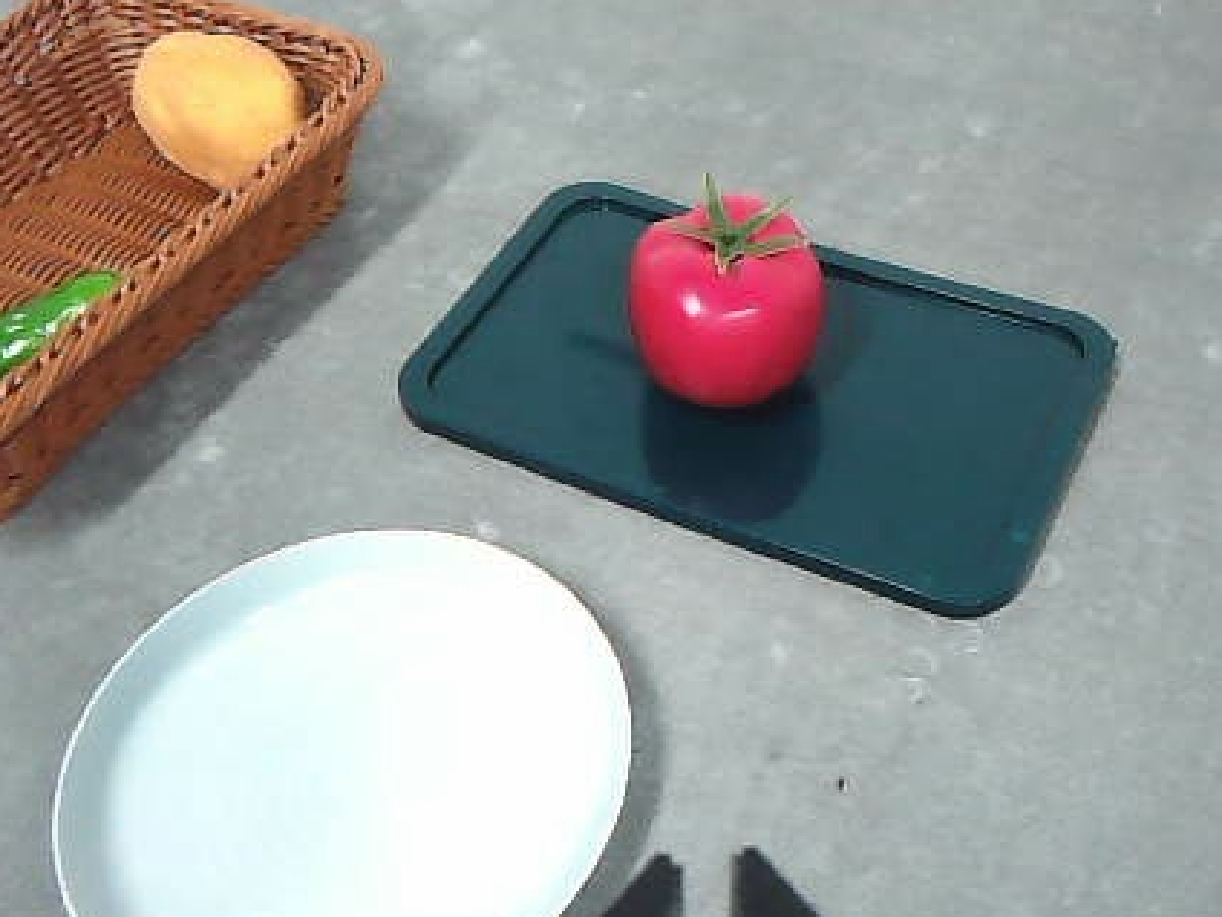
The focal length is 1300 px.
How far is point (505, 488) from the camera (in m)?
0.509
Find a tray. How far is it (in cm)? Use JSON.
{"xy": [912, 433], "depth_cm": 51.0}
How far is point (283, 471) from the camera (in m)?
0.518
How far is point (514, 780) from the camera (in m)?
0.428
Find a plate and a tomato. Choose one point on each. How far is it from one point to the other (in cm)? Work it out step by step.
Plate: at (344, 780), depth ≈ 43.2 cm
Tomato: at (730, 304), depth ≈ 47.1 cm
Offset across the image ≈ 21.1 cm
Depth offset = 47.1 − 43.2 = 3.9 cm
Straight-line distance = √(offset across the image² + depth offset²) = √(21.1² + 3.9²) = 21.5 cm
